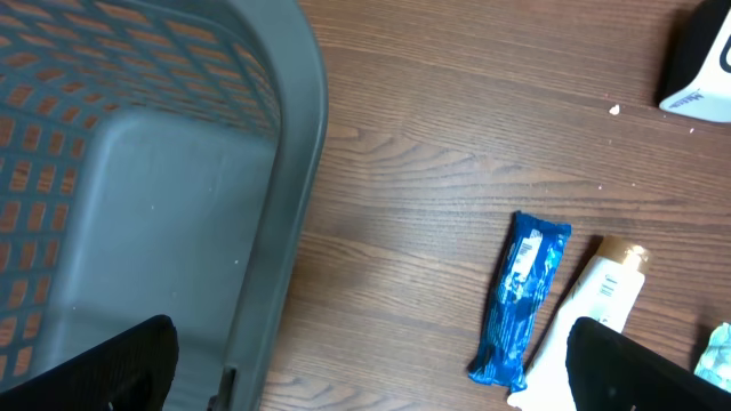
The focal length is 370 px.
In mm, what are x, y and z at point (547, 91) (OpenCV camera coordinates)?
(203, -129, 414)

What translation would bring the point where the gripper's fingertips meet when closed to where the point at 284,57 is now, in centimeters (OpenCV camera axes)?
(-2.8, -8.7, 3.7)

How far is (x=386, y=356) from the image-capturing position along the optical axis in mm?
413

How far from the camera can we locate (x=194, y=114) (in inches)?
15.13

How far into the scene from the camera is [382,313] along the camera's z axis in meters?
0.413

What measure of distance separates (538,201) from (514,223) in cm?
3.6

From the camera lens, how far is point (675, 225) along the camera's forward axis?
16.22 inches

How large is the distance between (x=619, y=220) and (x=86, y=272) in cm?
60.0

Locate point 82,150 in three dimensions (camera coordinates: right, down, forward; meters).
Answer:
(-0.293, -0.058, 0.379)

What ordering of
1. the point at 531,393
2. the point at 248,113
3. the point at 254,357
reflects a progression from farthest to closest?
the point at 531,393 → the point at 248,113 → the point at 254,357

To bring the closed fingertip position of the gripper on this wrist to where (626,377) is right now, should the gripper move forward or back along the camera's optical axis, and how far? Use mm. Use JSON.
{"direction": "back", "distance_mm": 26}

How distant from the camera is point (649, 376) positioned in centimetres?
6.6

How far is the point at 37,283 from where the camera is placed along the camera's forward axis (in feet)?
1.215

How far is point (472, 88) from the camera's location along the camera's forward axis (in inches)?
16.34

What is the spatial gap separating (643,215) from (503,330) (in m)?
0.209

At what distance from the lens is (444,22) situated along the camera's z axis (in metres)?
0.416

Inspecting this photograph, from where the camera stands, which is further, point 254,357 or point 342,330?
point 342,330

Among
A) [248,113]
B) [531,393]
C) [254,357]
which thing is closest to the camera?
[254,357]

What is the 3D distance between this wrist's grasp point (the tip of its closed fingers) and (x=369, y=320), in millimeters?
331

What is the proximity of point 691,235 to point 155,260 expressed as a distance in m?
0.600

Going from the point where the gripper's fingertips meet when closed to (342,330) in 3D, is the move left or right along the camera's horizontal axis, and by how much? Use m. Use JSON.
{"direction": "left", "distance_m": 0.027}

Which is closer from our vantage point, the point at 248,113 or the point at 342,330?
the point at 248,113

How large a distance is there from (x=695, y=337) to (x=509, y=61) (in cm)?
37.2

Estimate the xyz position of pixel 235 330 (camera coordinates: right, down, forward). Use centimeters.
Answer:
(-4.7, 4.4, 13.1)

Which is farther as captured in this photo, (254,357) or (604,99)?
(604,99)

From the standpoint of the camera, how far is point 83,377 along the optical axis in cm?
6.6

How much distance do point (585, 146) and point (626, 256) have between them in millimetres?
126
